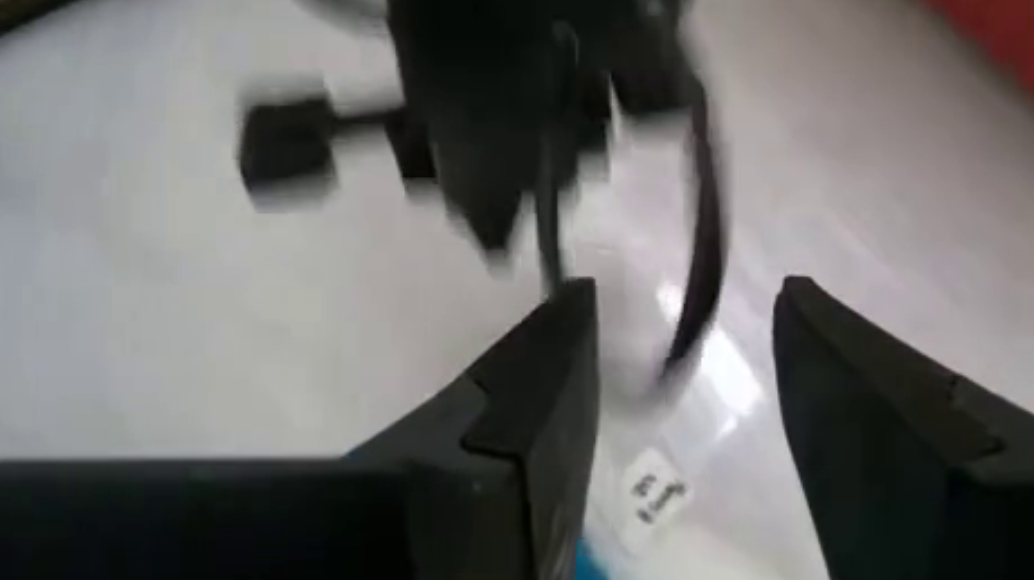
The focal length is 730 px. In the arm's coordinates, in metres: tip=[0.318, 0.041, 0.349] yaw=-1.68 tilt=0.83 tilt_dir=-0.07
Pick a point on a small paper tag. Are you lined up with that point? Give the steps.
Small paper tag: pixel (652, 486)
Where the gripper would land if it went straight down: (660, 493)
Offset right in the image: about -0.004 m
Offset up in the image: about 0.004 m
Image right, in the arm's axes = (cos(yaw), sin(yaw)) = (cos(-1.68), sin(-1.68)) = (-0.109, -0.994)
Image up, in the arm's axes = (-sin(yaw), cos(yaw)) = (0.994, -0.109)
Move = offset right * image right + offset up * image up = -0.004 * (-0.109, -0.994) + 0.004 * (0.994, -0.109) = (0.004, 0.004) m
Target = tip + move = (0.318, 0.041) + (0.004, 0.004) = (0.322, 0.045) m
Length of the move = sqrt(0.004^2 + 0.004^2) = 0.006 m
Lined up (within 0.02 m)? 0.006 < 0.02, so yes
